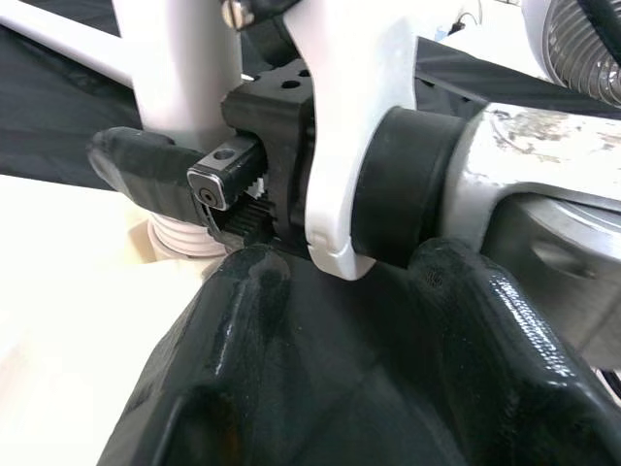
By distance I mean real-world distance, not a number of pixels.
> I'm wondering how far the point at [310, 31] is from the point at [303, 349].
roughly 13.0 centimeters
> I'm wondering how far the point at [98, 197] is from the point at [459, 72].
roughly 34.5 centimeters
> I'm wondering how far the point at [375, 340] is from the point at [380, 77].
roughly 12.0 centimeters
> At what distance from the camera does the point at [380, 77] appear?
About 9.3 centimeters.
> Is the point at [269, 156] more in the foreground than the point at [303, 349]? (yes/no)
yes
